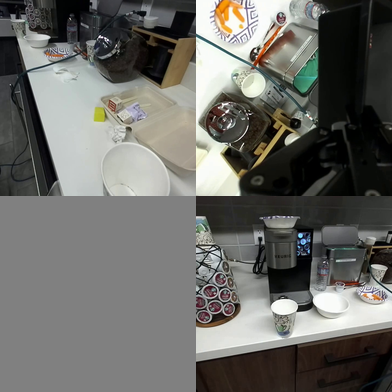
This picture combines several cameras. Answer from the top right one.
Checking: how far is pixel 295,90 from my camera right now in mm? Its depth is about 729 mm.
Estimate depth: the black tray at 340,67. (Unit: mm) The camera is 164 mm from the black tray at 340,67.
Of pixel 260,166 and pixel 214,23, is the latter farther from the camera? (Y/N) Y
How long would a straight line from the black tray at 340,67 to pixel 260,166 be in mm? They're about 104 mm apart.
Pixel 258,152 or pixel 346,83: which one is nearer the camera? Closer: pixel 346,83
